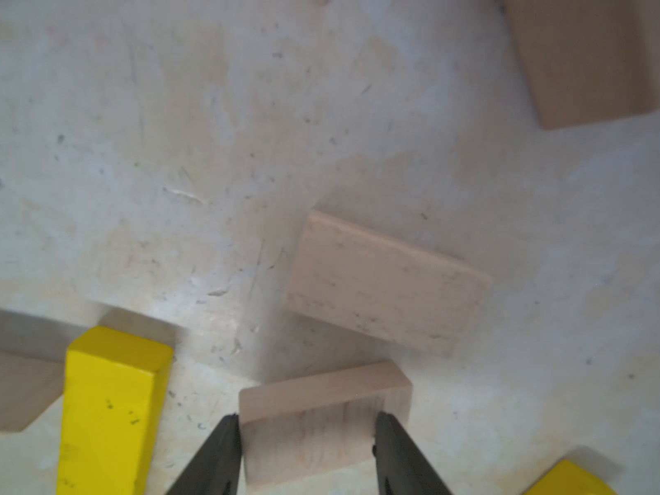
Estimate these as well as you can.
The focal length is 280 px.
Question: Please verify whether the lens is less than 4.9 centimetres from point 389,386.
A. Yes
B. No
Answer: B

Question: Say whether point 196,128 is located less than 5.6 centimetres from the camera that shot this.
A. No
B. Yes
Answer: A

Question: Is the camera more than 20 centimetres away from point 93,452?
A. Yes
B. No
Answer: B

